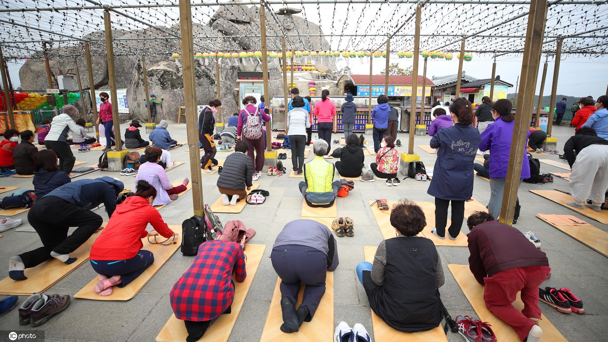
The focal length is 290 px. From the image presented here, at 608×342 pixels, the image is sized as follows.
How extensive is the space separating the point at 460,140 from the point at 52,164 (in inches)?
213

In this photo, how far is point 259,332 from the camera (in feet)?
7.97

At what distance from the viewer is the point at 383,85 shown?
685 inches

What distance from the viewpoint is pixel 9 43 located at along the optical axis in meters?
10.9

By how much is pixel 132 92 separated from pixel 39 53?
5534 mm

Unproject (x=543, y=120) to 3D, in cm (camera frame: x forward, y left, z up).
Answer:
(1203, -992, 208)

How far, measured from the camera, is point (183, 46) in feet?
10.9

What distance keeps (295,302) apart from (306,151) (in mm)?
7340

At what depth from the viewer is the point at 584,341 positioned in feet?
7.52

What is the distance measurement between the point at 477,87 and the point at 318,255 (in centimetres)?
2038

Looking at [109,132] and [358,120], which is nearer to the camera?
[109,132]

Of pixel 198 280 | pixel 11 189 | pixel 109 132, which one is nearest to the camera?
pixel 198 280

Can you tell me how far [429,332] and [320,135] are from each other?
642 centimetres

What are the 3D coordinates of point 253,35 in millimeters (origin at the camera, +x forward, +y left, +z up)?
(11125, 1953, 5217)

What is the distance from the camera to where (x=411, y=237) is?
2389mm

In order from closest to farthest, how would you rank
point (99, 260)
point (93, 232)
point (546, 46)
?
point (99, 260) < point (93, 232) < point (546, 46)

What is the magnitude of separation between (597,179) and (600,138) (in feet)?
2.34

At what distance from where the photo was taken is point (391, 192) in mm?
5922

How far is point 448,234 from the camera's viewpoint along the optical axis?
13.4ft

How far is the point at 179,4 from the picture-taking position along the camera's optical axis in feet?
11.2

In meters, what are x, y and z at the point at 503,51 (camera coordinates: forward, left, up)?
(12.58, -8.63, 5.19)

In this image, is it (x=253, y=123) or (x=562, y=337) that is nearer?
(x=562, y=337)

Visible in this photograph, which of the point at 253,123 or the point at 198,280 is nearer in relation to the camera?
the point at 198,280
